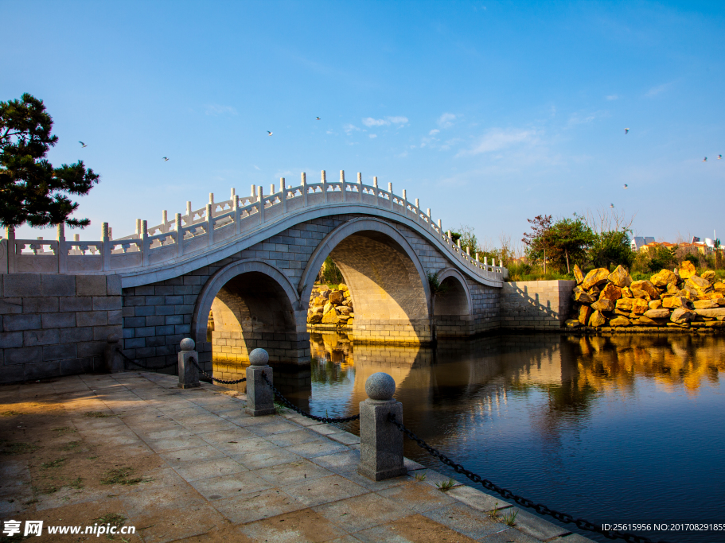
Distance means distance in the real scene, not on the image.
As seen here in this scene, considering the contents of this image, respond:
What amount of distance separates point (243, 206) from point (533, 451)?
992cm

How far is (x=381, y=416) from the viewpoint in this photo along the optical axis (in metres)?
4.21

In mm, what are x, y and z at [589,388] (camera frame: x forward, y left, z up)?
(11568, -5275, -2721)

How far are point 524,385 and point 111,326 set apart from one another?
30.8 ft

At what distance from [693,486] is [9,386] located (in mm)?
10189

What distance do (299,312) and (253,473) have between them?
36.6 ft

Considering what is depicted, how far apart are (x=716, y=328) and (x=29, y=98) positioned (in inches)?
973

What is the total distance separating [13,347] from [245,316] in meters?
8.66

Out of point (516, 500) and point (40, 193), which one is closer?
point (516, 500)

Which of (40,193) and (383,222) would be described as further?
(383,222)

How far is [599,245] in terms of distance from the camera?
3306 cm

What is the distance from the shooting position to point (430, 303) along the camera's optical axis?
2159 cm

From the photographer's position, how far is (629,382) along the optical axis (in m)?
12.0

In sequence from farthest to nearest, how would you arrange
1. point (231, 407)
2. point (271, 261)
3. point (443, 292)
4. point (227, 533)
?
point (443, 292), point (271, 261), point (231, 407), point (227, 533)

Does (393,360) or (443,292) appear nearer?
(393,360)

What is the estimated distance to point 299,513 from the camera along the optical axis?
11.8ft

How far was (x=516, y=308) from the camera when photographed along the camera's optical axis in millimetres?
26494

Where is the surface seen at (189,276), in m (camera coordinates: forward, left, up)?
(12.32, 4.21, -0.12)

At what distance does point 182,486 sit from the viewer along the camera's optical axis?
4178 millimetres

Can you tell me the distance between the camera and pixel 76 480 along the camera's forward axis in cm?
431

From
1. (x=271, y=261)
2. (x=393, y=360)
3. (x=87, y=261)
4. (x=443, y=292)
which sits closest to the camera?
(x=87, y=261)

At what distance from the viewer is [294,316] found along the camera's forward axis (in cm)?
1548

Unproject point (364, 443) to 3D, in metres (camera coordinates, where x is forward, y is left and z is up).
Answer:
(4.33, -0.02, -1.48)
